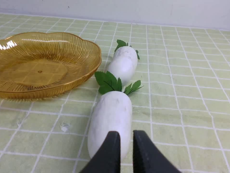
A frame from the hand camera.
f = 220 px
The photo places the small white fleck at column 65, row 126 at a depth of 13.2 in.
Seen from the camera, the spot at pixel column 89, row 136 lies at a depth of 10.7 in.
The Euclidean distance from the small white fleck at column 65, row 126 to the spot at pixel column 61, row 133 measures 0.6 in.
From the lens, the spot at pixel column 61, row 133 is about 12.7 in away.
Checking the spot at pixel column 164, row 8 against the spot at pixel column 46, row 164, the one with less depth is the spot at pixel column 46, row 164.
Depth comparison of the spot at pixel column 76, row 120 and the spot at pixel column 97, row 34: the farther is the spot at pixel column 97, row 34.
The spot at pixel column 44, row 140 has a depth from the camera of 12.3 in.
